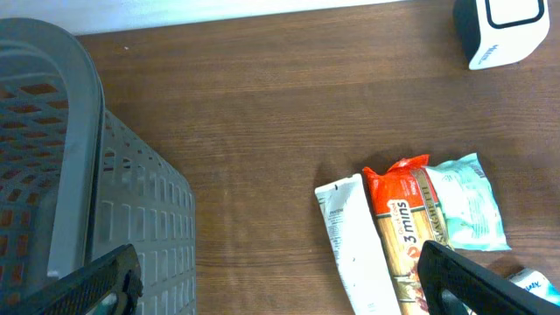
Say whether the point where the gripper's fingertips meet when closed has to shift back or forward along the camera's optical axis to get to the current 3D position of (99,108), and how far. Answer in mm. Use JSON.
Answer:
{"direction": "forward", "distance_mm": 60}

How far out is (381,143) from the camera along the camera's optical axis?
0.423m

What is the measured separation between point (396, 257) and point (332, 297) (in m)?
0.100

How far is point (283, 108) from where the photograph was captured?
0.454 meters

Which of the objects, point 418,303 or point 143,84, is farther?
point 143,84

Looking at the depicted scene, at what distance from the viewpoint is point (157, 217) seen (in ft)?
0.896

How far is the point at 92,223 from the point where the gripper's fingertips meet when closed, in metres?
0.109

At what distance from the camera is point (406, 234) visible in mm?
352

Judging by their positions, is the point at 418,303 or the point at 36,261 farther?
the point at 36,261

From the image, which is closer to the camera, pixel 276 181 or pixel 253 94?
pixel 276 181

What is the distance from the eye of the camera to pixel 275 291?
15.13 inches

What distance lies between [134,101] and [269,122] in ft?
0.794

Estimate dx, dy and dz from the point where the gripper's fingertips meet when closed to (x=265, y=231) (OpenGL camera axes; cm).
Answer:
(-2.2, -7.1, -31.2)

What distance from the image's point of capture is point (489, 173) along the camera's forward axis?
15.56 inches

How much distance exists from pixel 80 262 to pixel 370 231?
311 millimetres

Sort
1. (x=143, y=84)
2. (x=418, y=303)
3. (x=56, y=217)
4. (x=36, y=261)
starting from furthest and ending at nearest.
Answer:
1. (x=143, y=84)
2. (x=36, y=261)
3. (x=418, y=303)
4. (x=56, y=217)

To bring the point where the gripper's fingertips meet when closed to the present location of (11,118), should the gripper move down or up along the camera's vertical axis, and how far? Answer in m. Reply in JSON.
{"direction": "up", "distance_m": 0.070}

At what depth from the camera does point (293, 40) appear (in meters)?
0.485

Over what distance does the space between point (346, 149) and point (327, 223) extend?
11.8 cm

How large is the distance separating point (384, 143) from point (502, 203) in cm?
17.4

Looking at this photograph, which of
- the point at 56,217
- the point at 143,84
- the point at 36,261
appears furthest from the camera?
the point at 143,84

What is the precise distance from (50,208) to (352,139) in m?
0.459

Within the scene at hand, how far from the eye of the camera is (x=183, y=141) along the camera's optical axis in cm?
45.7

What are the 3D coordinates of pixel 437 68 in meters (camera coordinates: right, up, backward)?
(0.245, 0.141, -0.444)

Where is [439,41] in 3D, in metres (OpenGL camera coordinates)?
(0.256, 0.189, -0.456)

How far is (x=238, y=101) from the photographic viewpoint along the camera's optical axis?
0.466 meters

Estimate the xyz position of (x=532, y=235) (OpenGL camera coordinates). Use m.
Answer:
(0.329, -0.102, -0.369)
